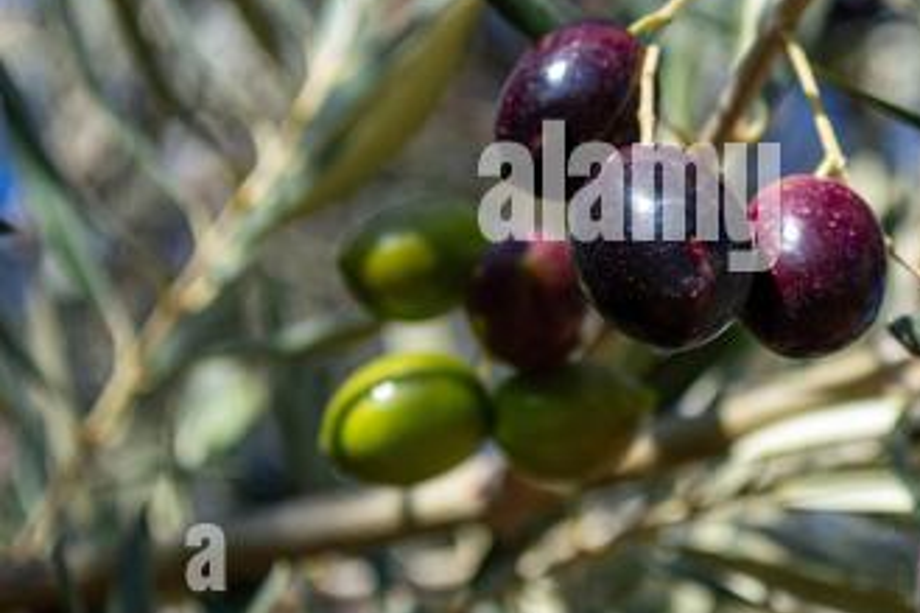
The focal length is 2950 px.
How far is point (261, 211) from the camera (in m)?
0.45
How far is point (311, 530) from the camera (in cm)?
43.5
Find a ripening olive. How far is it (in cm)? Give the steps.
Pixel: (815, 267)
Edges: (809, 356), (820, 180)
Size in pixels = √((820 − 809)² + (356 − 180)²) = 176 px
True size ≈ 1.9 cm
Depth = focal length × true size / size in pixels = 2950 × 1.9 / 176 = 31.8 cm
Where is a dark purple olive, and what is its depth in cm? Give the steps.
Pixel: (664, 247)
Edges: (636, 146), (689, 348)
Size in pixels = √((689 − 636)² + (348 − 146)²) = 209 px
True size ≈ 2.2 cm
Depth = focal length × true size / size in pixels = 2950 × 2.2 / 209 = 31.1 cm
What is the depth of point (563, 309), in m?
0.38
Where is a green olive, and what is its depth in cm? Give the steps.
Pixel: (406, 418)
Edges: (320, 443), (485, 398)
Size in pixels = √((485 − 320)² + (443 − 398)²) = 171 px
True size ≈ 2.3 cm
Depth = focal length × true size / size in pixels = 2950 × 2.3 / 171 = 39.7 cm
